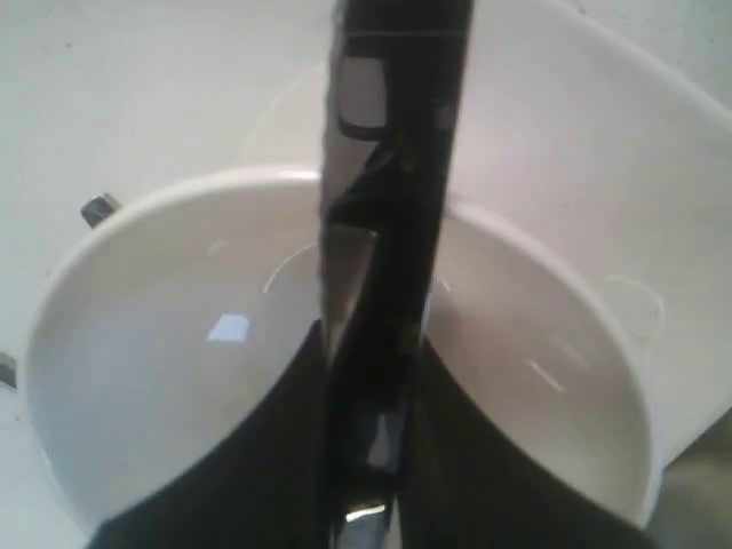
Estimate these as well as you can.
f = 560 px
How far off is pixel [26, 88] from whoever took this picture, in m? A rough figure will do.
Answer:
about 0.14 m
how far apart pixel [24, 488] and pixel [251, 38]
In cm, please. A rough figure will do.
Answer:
about 17 cm
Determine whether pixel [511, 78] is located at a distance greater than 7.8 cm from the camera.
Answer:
yes
